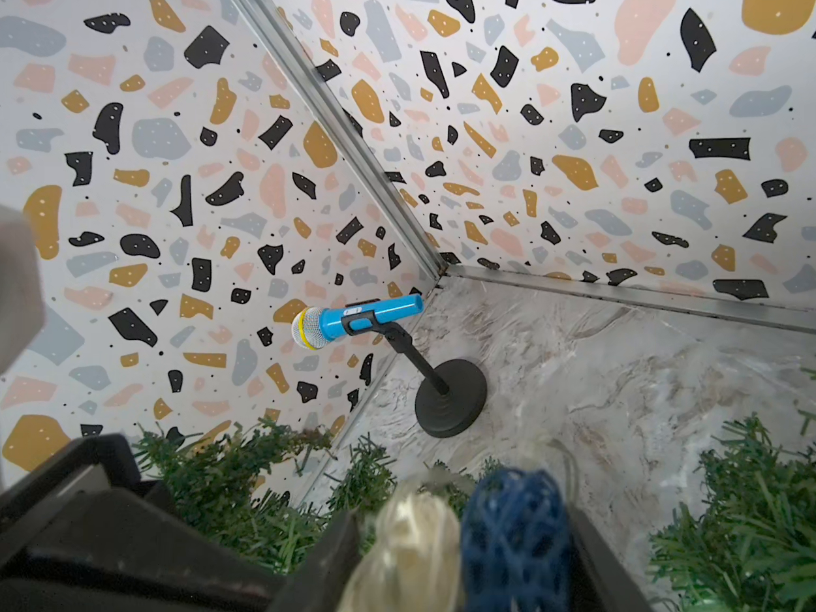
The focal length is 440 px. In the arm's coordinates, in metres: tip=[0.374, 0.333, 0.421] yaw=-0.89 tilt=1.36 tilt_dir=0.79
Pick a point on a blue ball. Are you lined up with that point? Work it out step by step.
Blue ball: at (514, 566)
Spot straight below the gripper: (462, 535)
Error right in the image ≈ 0.014 m
Error up in the image ≈ -0.010 m
Image right, in the arm's axes = (cos(yaw), sin(yaw)) = (cos(-0.89), sin(-0.89)) = (0.629, -0.777)
Image up, in the arm's axes = (-sin(yaw), cos(yaw)) = (0.777, 0.629)
Move = error right × image right + error up × image up = 0.014 × (0.629, -0.777) + (-0.010) × (0.777, 0.629) = (0.001, -0.017) m
Target = tip + move = (0.374, 0.333) + (0.001, -0.017) = (0.375, 0.316) m
Distance to move = √(0.001² + (-0.017)²) = 0.017 m
Lined up (within 0.02 m)? 0.017 < 0.02, so yes
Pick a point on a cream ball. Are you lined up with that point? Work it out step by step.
Cream ball: at (411, 574)
Spot straight below the gripper: (462, 535)
Error right in the image ≈ -0.006 m
Error up in the image ≈ -0.009 m
Image right, in the arm's axes = (cos(yaw), sin(yaw)) = (cos(-0.89), sin(-0.89)) = (0.629, -0.777)
Image up, in the arm's axes = (-sin(yaw), cos(yaw)) = (0.777, 0.629)
Move = error right × image right + error up × image up = -0.006 × (0.629, -0.777) + (-0.009) × (0.777, 0.629) = (-0.011, -0.001) m
Target = tip + move = (0.374, 0.333) + (-0.011, -0.001) = (0.363, 0.332) m
Distance to move = √((-0.011)² + (-0.001)²) = 0.011 m
Lined up (within 0.02 m)? 0.011 < 0.02, so yes
